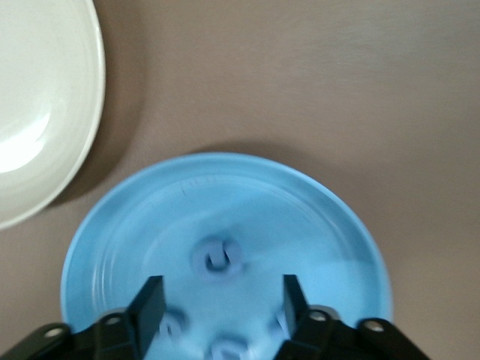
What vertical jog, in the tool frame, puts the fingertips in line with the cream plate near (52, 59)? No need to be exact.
Up: 5 in
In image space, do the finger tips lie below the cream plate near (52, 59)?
Yes
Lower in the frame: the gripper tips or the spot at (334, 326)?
The spot at (334, 326)
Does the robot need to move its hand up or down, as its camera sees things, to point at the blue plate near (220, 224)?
Up
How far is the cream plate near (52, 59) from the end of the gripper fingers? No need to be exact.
6 in
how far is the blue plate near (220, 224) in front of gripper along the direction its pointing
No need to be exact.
1 in
